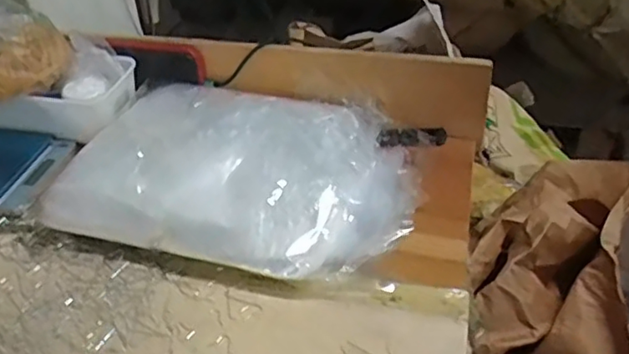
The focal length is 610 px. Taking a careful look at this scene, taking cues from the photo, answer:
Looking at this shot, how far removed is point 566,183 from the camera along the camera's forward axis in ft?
1.993

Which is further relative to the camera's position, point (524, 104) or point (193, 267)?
point (524, 104)

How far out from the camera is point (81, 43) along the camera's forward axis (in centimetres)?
60.5

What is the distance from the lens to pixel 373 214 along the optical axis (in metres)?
0.503

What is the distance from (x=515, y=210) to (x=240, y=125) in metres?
0.269

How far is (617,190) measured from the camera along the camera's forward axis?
61.0cm

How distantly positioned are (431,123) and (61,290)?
0.366 meters

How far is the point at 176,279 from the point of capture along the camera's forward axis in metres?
0.487

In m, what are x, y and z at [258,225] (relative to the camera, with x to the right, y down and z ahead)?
(-0.043, 0.037, 0.474)

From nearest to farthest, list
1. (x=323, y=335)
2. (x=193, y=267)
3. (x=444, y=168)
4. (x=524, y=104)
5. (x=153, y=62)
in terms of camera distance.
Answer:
(x=323, y=335)
(x=193, y=267)
(x=444, y=168)
(x=153, y=62)
(x=524, y=104)

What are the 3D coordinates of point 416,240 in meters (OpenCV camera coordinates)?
(0.084, 0.053, 0.504)

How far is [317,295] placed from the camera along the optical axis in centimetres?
46.9

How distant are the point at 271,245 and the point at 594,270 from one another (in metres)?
0.279

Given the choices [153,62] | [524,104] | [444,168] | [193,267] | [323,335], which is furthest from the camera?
[524,104]

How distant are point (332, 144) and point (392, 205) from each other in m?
0.074

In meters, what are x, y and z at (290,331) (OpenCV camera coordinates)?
(-0.017, 0.112, 0.443)

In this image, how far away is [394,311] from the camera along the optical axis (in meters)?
0.453

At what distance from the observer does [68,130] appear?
61.1 cm

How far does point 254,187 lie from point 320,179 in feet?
0.175

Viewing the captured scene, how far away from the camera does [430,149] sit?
57.6 cm

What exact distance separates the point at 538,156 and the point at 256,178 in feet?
1.328

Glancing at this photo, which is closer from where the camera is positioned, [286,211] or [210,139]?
[286,211]
